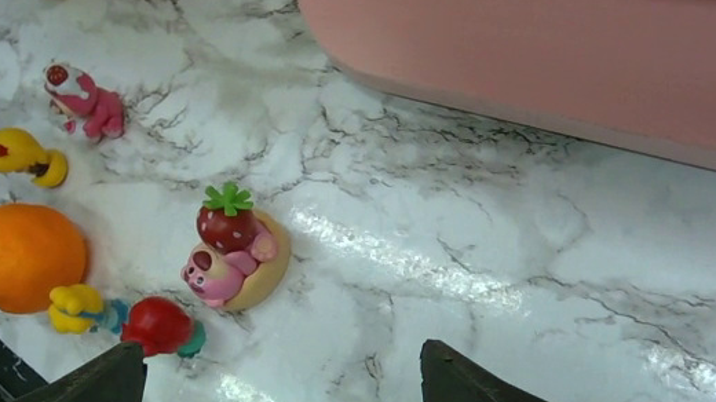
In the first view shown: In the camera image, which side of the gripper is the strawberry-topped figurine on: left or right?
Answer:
left
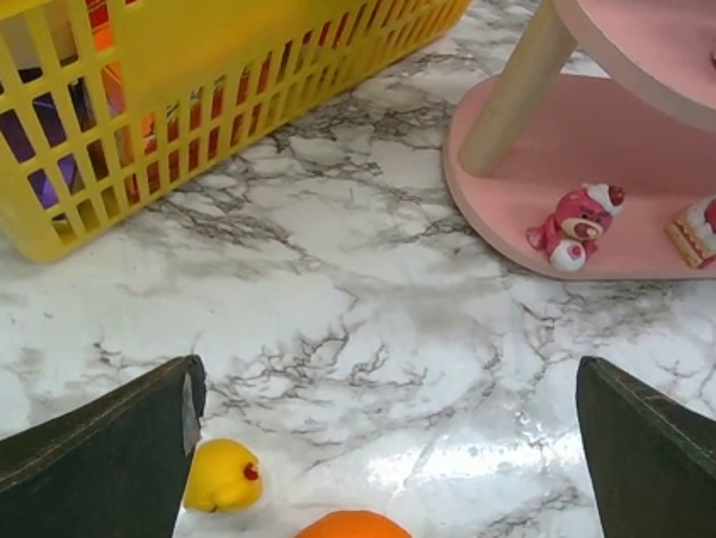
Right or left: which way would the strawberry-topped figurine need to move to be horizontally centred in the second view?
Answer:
left
